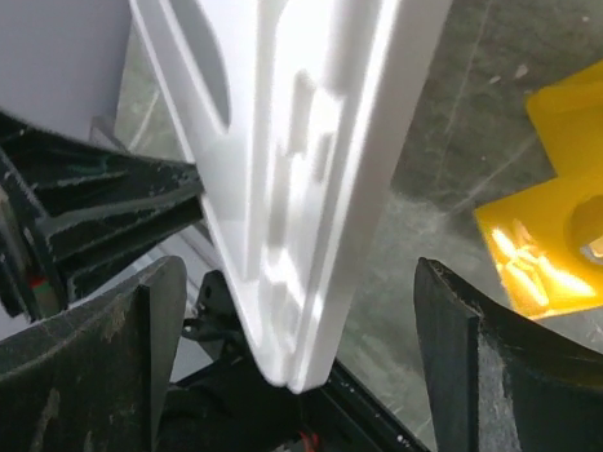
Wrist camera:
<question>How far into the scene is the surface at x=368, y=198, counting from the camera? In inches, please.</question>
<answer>About 4.6in.</answer>
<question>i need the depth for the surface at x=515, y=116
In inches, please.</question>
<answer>About 9.9in.</answer>
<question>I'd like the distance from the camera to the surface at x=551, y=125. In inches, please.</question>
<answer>About 8.9in.</answer>
